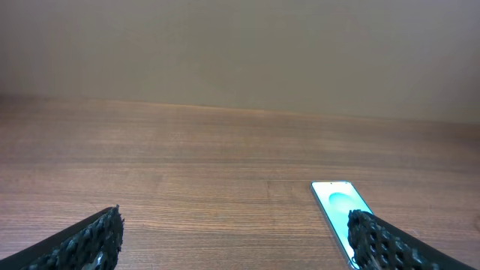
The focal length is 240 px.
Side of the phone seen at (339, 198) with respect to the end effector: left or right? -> Right
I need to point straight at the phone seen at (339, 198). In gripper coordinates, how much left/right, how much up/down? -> Right: 5.8 inches, then down: 6.6 inches
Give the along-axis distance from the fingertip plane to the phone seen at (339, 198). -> 8.3 inches
